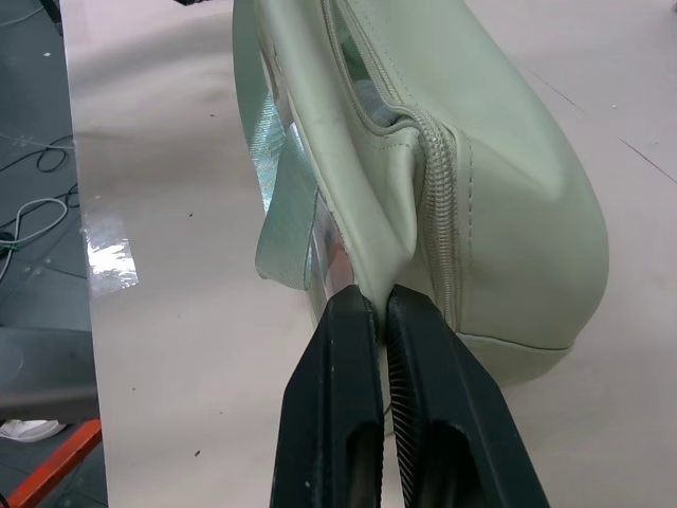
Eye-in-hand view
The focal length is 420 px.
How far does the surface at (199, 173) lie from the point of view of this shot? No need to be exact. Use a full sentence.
The z-distance from the camera to the surface at (199, 173) is 310 millimeters.
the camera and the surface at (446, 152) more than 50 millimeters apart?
Yes
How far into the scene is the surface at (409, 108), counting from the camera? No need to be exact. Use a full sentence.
The surface at (409, 108) has a depth from the camera of 102 millimeters.
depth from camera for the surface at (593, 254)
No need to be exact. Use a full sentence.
Relative to the camera, the surface at (593, 254) sits at a depth of 114 millimeters.
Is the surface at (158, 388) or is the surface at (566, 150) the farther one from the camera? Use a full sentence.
From the camera's viewpoint, the farther of the surface at (158, 388) and the surface at (566, 150) is the surface at (158, 388).
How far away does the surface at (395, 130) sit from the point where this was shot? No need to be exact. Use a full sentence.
From where the picture was taken, the surface at (395, 130) is about 100 millimeters away.
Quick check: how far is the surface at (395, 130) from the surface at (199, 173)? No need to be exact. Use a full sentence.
The segment joining the surface at (395, 130) and the surface at (199, 173) has a length of 241 millimeters.
